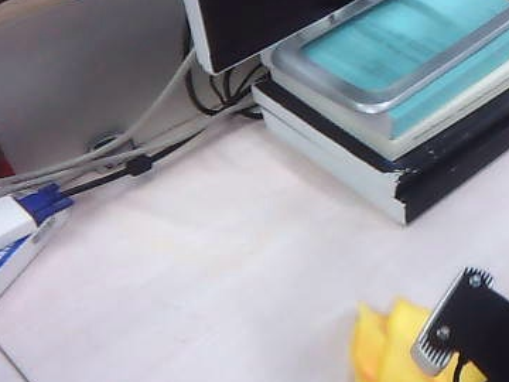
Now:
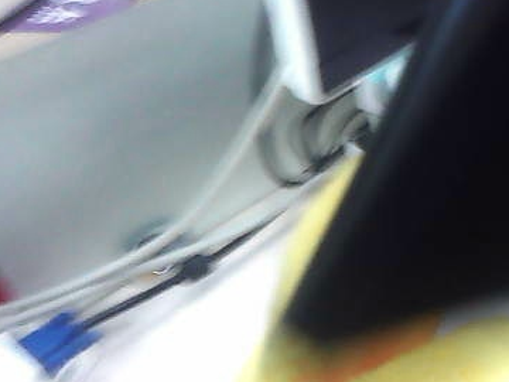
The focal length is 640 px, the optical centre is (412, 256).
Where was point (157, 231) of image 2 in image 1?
[110, 138]
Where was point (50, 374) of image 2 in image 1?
[37, 223]
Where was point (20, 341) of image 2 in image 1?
[18, 201]
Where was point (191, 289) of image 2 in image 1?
[137, 178]
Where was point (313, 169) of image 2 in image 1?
[226, 103]
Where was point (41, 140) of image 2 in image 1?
[38, 71]
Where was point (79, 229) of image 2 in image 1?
[59, 131]
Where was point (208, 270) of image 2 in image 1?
[148, 167]
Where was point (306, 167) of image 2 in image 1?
[221, 102]
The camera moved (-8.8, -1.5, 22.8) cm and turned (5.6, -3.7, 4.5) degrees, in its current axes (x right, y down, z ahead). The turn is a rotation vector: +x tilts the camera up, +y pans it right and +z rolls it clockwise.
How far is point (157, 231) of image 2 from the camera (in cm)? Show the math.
In image 1: (110, 138)
Lens distortion: small
Corrected for the turn = (110, 138) rotated by (-5.6, 3.7, -4.5) degrees = (157, 225)
Parallax in y = 225 - 231 = -6 px, too small to triangulate
Depth by eye ≈ 44.0 cm
